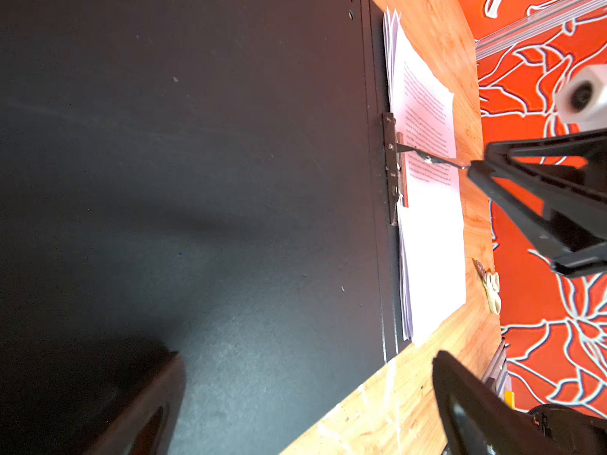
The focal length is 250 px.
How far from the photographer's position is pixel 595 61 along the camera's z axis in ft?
1.799

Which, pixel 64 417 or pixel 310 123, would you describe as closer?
pixel 64 417

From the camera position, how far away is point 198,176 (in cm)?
10.8

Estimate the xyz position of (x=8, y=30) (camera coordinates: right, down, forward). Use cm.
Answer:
(-8.4, -5.2, 7.2)

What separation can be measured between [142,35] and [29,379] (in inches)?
4.36

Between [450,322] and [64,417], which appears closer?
[64,417]

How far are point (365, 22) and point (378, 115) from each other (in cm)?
7.7

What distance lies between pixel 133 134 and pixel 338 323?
0.148m

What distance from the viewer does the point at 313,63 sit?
16.6cm

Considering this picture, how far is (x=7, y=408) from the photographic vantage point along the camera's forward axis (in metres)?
0.069

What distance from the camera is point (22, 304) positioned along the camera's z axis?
7.2 centimetres

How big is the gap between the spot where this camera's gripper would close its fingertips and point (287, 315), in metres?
0.045

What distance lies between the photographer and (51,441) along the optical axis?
75 mm

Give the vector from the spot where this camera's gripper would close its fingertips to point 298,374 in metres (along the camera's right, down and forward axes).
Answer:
(-0.003, 0.028, 0.048)

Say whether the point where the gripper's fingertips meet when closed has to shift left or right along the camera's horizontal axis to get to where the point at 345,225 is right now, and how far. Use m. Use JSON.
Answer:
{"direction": "right", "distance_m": 0.029}

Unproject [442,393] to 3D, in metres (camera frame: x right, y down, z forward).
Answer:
(0.048, 0.053, 0.089)

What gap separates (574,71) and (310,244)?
0.827 metres

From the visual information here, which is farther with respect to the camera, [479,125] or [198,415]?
[479,125]

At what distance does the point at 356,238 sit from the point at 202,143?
12.4 centimetres

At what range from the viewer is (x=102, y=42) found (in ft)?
0.284

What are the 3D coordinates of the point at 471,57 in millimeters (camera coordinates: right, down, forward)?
(398, -377, 587)

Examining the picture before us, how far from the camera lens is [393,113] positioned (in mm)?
243

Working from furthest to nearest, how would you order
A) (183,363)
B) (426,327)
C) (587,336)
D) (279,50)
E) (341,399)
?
(587,336), (426,327), (341,399), (279,50), (183,363)

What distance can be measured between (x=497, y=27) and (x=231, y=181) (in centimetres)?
87.7

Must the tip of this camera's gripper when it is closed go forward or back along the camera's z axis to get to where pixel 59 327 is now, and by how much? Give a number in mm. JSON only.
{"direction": "back", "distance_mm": 19}

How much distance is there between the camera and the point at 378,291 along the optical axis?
0.211 meters

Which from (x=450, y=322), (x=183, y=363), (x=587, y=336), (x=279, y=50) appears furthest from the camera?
(x=587, y=336)
